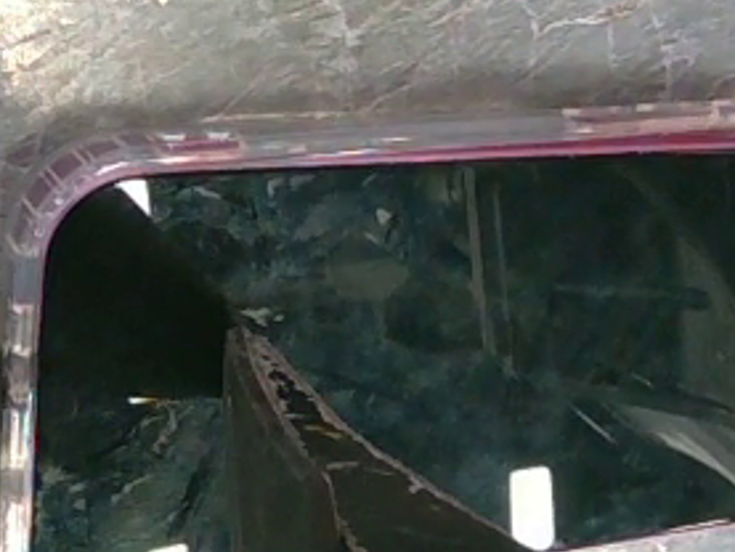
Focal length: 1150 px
Find the distance between the spot at pixel (733, 479) and the spot at pixel (638, 216). Answer in cm. No need to be exact.
6
Depth to the spot at pixel (595, 463), please. Answer in cm. No need to be exact.
20
Give me the depth of the spot at pixel (476, 537). Answer in cm. No need to be exact.
9
Which is the more distant of the spot at pixel (638, 216) and the spot at pixel (6, 78)?
spot at pixel (638, 216)
